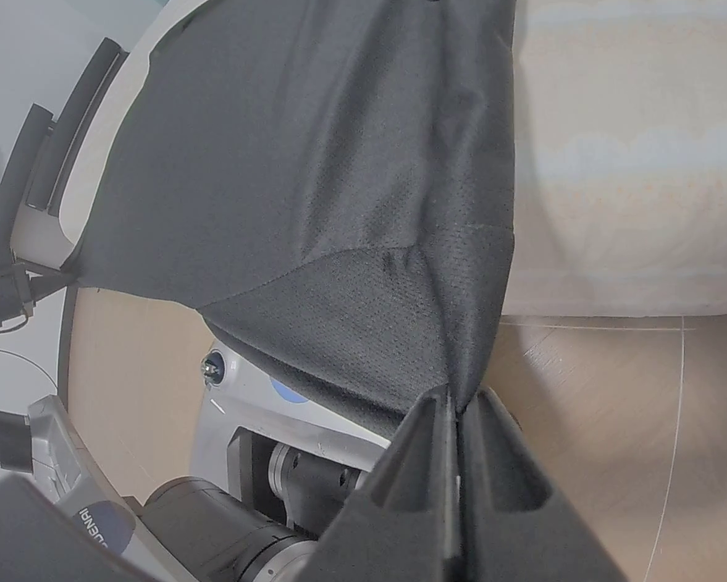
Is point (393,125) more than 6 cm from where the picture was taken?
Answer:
Yes
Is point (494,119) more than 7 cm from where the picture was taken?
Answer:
Yes
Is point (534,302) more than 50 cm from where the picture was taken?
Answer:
No
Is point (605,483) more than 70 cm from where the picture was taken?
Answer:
No
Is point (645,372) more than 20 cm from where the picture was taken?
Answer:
Yes
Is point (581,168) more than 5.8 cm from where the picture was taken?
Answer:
Yes
